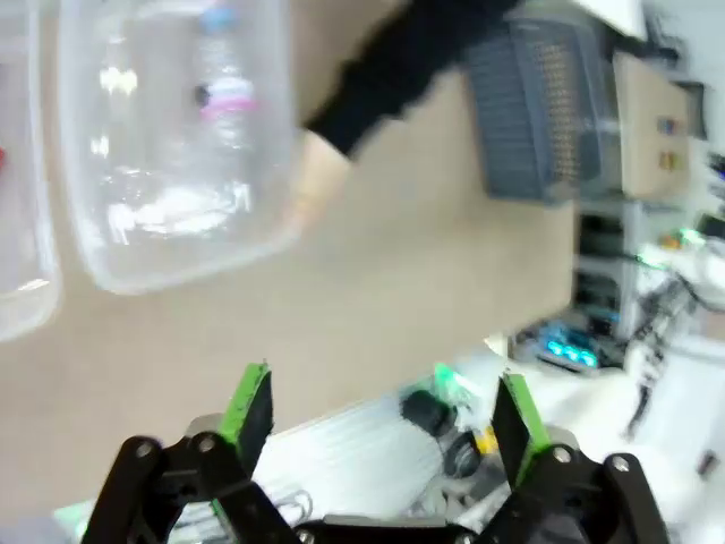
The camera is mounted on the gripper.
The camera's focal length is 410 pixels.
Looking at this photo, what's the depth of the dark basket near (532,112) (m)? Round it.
~0.52 meters
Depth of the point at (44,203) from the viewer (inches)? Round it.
~13 inches
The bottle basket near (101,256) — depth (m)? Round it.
~0.39 meters
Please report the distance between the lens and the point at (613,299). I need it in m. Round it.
~1.78 meters
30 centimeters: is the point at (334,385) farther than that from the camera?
Yep
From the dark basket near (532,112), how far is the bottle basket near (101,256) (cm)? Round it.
~58 centimeters
